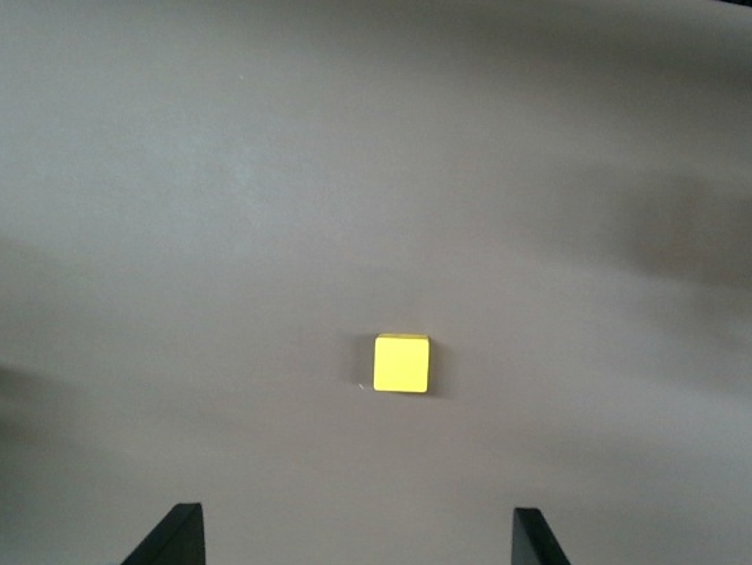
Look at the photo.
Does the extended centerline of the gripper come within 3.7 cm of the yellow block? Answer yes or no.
Yes

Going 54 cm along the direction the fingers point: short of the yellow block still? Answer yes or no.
No

